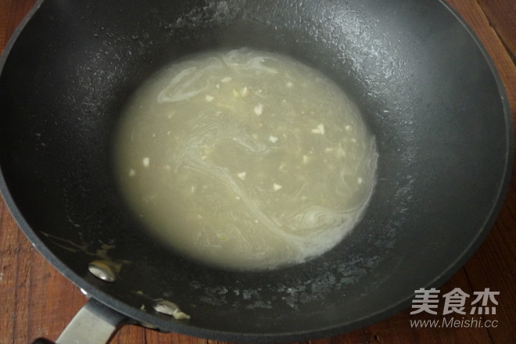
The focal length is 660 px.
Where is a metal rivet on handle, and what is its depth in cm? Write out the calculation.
Pixel: (169, 309)
Opposite edges: (153, 302), (189, 318)
Size in pixels = sqrt((189 - 153)**2 + (318 - 302)**2) = 39 px
True size ~ 2.0 cm
Distance from the camera = focal length * true size / size in pixels = 660 * 2.0 / 39 = 33.8 cm
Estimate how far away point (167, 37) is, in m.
0.47
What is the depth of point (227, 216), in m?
0.41
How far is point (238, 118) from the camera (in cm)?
46.0
